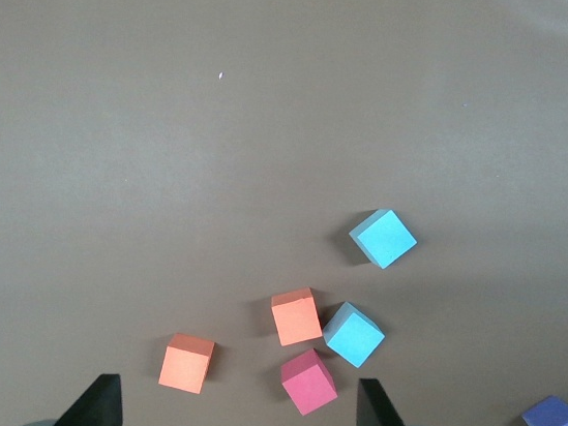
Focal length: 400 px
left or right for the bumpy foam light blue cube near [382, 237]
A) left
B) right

B

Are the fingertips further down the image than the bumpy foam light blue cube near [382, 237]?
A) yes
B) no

A

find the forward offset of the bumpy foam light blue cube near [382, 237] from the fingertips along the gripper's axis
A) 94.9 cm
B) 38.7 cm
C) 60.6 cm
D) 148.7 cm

B

